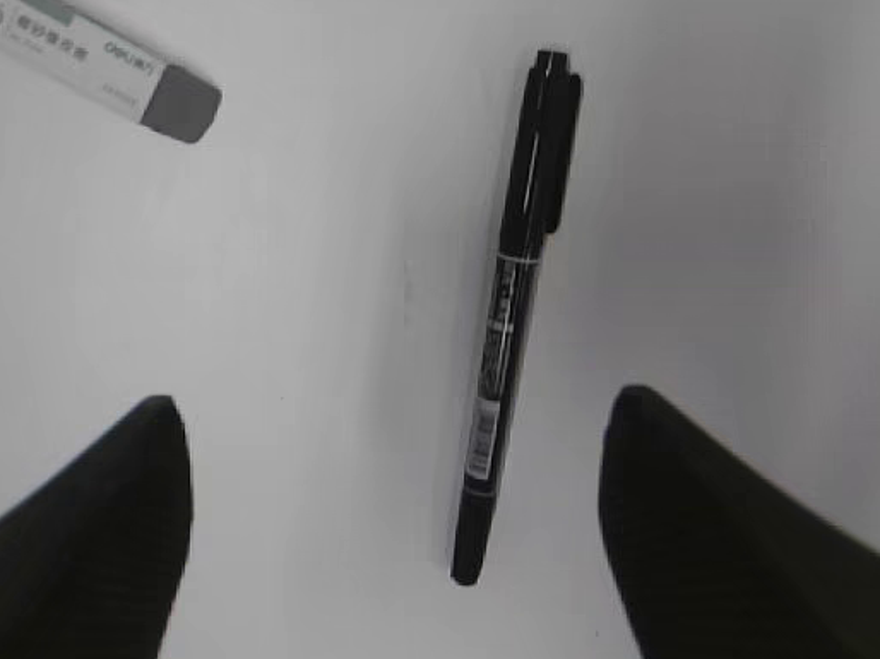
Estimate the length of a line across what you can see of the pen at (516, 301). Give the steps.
Real size ≈ 13.8 cm
Opposite edges: (467, 583), (560, 54)
Size in the image = √((560 − 467)² + (583 − 54)²) = 537 px
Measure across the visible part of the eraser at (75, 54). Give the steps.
Real size ≈ 1.5 cm
Opposite edges: (62, 79), (94, 21)
Size in the image = √((94 − 62)² + (79 − 21)²) = 66 px
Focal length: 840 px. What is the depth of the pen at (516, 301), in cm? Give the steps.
Depth = focal length × real size / size in the image = 840 × 13.8 / 537 = 21.6 cm
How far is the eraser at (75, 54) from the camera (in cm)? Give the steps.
Depth = focal length × real size / size in the image = 840 × 1.5 / 66 = 19.1 cm
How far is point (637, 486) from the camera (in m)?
0.106
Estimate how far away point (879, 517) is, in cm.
22.7
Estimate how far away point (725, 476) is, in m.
0.093
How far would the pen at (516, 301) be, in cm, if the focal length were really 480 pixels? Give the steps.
Depth = focal length × real size / size in the image = 480 × 13.8 / 537 = 12.3 cm
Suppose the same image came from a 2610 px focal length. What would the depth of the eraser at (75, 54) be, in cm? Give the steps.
Depth = focal length × real size / size in the image = 2610 × 1.5 / 66 = 59.3 cm
